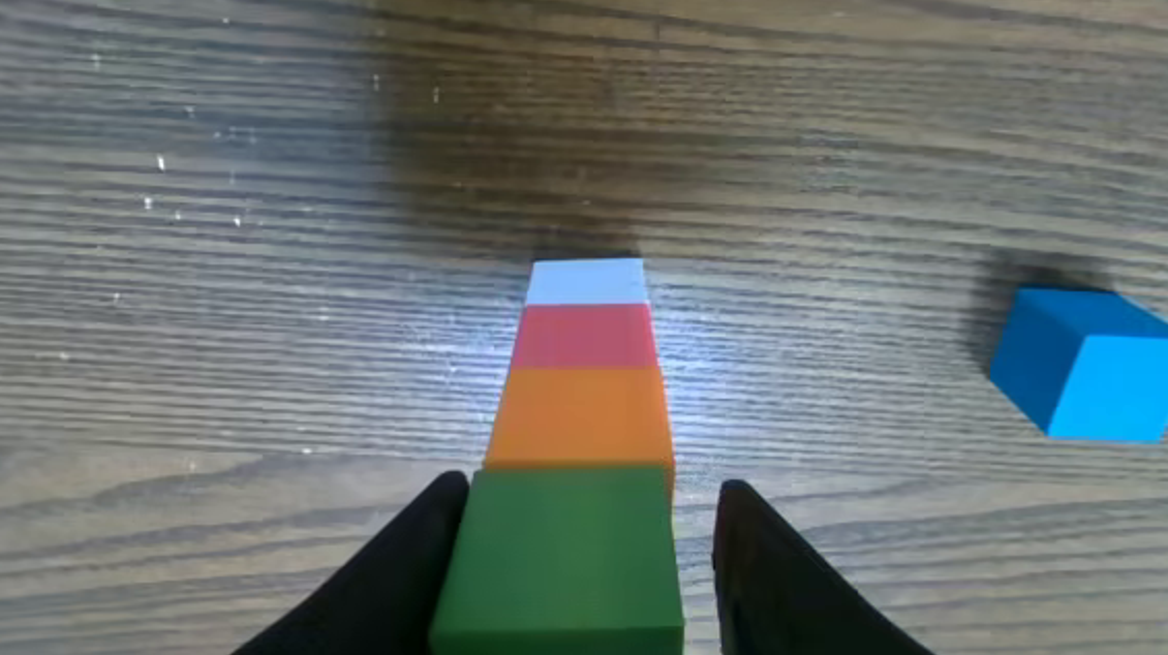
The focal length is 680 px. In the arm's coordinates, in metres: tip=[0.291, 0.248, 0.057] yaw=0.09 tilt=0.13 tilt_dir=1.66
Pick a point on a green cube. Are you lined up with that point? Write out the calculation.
Green cube: pixel (559, 600)
Where the gripper would land: (596, 324)
Error right in the picture ≈ -0.004 m
Error up in the picture ≈ 0.011 m, after correcting for the viewing angle (in raw pixels, the point is below the landing spot)
Picture right, in the arm's axes = (cos(yaw), sin(yaw)) = (cos(0.09), sin(0.09)) = (0.996, 0.090)
Picture up, in the arm's axes = (-sin(yaw), cos(yaw)) = (-0.090, 0.996)
Move = error right × picture right + error up × picture up = -0.004 × (0.996, 0.090) + 0.011 × (-0.090, 0.996) = (-0.005, 0.011) m
Target = tip + move = (0.291, 0.248) + (-0.005, 0.011) = (0.286, 0.259) m
Length of the move = √((-0.005)² + 0.011²) = 0.012 m
Lined up (within 0.02 m)? 0.012 < 0.02, so yes
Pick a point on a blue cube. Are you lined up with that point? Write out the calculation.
Blue cube: pixel (1096, 362)
Where the gripper would land: (596, 324)
Error right in the picture ≈ 0.106 m
Error up in the picture ≈ 0.005 m, after correcting for the viewing angle (in raw pixels, the point is below the landing spot)
Picture right, in the arm's axes = (cos(yaw), sin(yaw)) = (cos(0.09), sin(0.09)) = (0.996, 0.090)
Picture up, in the arm's axes = (-sin(yaw), cos(yaw)) = (-0.090, 0.996)
Move = error right × picture right + error up × picture up = 0.106 × (0.996, 0.090) + 0.005 × (-0.090, 0.996) = (0.105, 0.015) m
Target = tip + move = (0.291, 0.248) + (0.105, 0.015) = (0.396, 0.263) m
Length of the move = √(0.105² + 0.015²) = 0.106 m
Lined up (within 0.02 m)? 0.106 ≥ 0.02, so no
